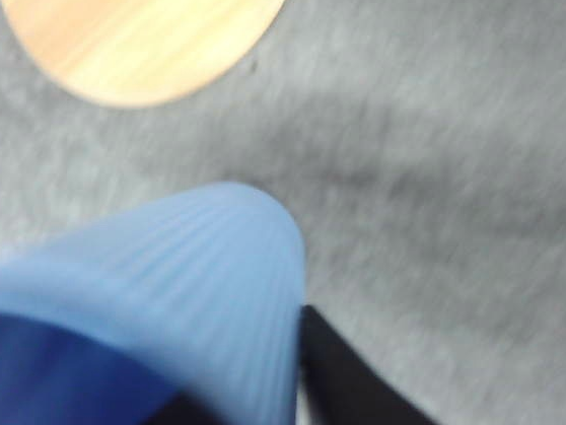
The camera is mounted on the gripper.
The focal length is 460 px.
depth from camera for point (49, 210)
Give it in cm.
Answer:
21.5
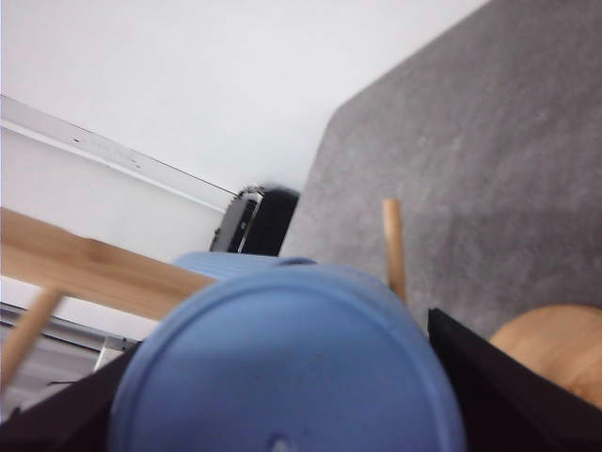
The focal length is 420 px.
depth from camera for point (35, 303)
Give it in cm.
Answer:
16.7
